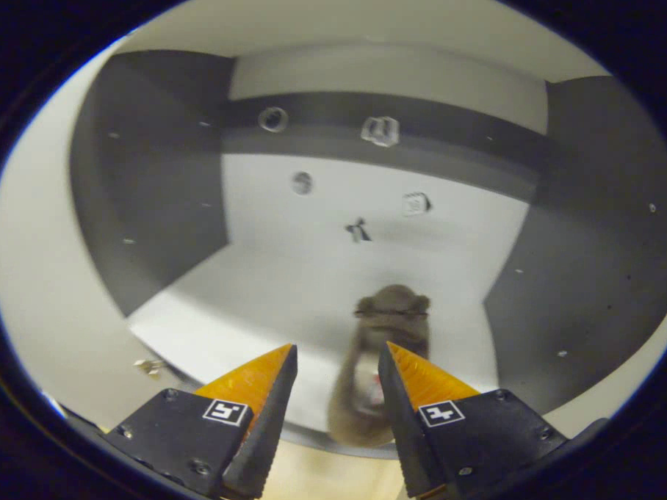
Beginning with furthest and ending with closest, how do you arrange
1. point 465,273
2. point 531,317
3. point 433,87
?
point 465,273 > point 433,87 > point 531,317

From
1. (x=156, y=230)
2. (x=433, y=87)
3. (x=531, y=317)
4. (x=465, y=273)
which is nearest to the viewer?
(x=531, y=317)

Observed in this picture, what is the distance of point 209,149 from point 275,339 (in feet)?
1.150

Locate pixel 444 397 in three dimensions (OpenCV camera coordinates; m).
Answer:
(0.049, 0.074, 0.076)

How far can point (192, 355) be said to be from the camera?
211 millimetres

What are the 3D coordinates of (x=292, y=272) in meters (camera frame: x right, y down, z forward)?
(-0.068, 0.043, 0.390)

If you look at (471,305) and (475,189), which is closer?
(475,189)

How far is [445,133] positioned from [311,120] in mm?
190

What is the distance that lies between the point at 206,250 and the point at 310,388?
0.325 meters

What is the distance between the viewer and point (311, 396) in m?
0.191

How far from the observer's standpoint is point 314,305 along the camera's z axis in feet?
1.051

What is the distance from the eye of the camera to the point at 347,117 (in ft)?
0.922

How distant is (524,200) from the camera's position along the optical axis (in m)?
0.244

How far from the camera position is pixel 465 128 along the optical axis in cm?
23.4

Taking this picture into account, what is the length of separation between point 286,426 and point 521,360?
25.7 cm

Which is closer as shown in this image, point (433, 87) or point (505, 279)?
point (433, 87)

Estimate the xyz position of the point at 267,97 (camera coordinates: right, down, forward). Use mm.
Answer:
(-109, -282, 296)

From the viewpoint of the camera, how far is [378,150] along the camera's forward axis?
29.2cm

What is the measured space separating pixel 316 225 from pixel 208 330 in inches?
9.48

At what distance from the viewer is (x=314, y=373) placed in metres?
0.219

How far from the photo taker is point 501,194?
0.839 ft

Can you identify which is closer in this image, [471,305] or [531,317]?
[531,317]
